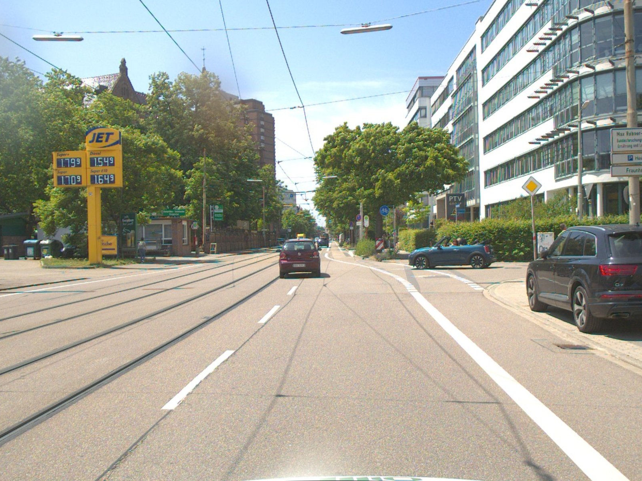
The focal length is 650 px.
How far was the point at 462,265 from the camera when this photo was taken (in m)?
28.0

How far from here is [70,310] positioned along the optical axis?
15689 millimetres

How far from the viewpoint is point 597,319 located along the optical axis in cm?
1044

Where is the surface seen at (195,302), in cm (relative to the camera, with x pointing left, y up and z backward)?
(321, -151, -1666)

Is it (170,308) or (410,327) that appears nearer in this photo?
(410,327)

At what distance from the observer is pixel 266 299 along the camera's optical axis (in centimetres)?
1713

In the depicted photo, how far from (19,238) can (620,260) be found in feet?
193

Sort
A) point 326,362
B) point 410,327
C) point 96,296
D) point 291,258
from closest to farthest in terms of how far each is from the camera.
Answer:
point 326,362, point 410,327, point 96,296, point 291,258

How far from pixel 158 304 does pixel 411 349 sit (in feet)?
29.0

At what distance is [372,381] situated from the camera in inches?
284

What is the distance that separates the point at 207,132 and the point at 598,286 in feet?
240

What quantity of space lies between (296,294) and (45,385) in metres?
11.4

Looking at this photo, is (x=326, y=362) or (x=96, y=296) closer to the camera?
(x=326, y=362)

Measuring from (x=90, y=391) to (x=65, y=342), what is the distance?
153 inches

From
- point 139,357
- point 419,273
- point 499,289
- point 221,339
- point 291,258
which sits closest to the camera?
point 139,357

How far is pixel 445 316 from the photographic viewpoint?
13117mm

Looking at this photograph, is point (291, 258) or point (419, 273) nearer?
point (291, 258)

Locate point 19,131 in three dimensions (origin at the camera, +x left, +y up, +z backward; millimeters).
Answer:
(27464, 9463, -59535)

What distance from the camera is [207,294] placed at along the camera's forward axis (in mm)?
19518

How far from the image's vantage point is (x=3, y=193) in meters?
58.4

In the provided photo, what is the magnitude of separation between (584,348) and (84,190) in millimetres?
41502

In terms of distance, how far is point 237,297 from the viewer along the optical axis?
17902 mm

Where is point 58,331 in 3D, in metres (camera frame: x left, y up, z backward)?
(4.70, -1.56, -11.72)
